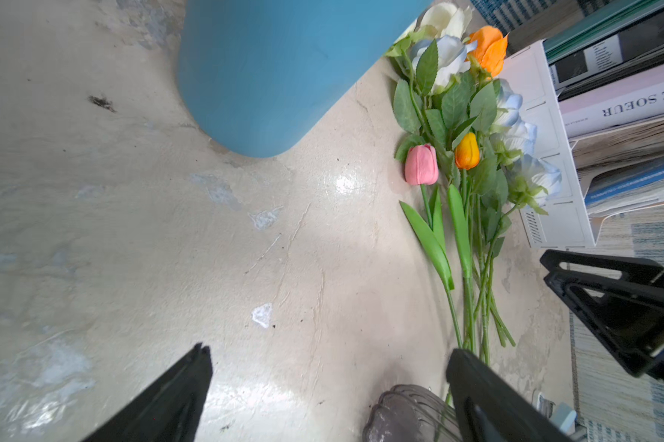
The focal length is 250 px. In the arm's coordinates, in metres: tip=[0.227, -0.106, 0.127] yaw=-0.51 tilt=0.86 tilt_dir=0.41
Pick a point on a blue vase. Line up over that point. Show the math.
Blue vase: at (273, 58)
Spot straight below the gripper: (245, 315)
Error right in the picture ≈ -0.025 m (as if seen from straight overhead; perspective puts the point's pixel right of the landing spot)
Error up in the picture ≈ 0.114 m
Picture right, in the arm's axes = (cos(yaw), sin(yaw)) = (cos(-0.51), sin(-0.51)) = (0.873, -0.488)
Picture up, in the arm's axes = (-sin(yaw), cos(yaw)) = (0.488, 0.873)
Move = error right × picture right + error up × picture up = -0.025 × (0.873, -0.488) + 0.114 × (0.488, 0.873) = (0.034, 0.112) m
Target = tip + move = (0.227, -0.106) + (0.034, 0.112) = (0.261, 0.006) m
Distance to move = √(0.034² + 0.112²) = 0.117 m
Lined up before the move (within 0.02 m)? 0.117 ≥ 0.02, so no
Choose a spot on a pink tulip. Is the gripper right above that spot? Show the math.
Pink tulip: at (420, 166)
Spot straight below the gripper: (245, 315)
Error right in the picture ≈ 0.169 m
Error up in the picture ≈ 0.134 m
Picture right, in the arm's axes = (cos(yaw), sin(yaw)) = (cos(-0.51), sin(-0.51)) = (0.873, -0.488)
Picture up, in the arm's axes = (-sin(yaw), cos(yaw)) = (0.488, 0.873)
Move = error right × picture right + error up × picture up = 0.169 × (0.873, -0.488) + 0.134 × (0.488, 0.873) = (0.213, 0.035) m
Target = tip + move = (0.227, -0.106) + (0.213, 0.035) = (0.440, -0.071) m
Distance to move = √(0.213² + 0.035²) = 0.216 m
Lined up (within 0.02 m)? 0.216 ≥ 0.02, so no
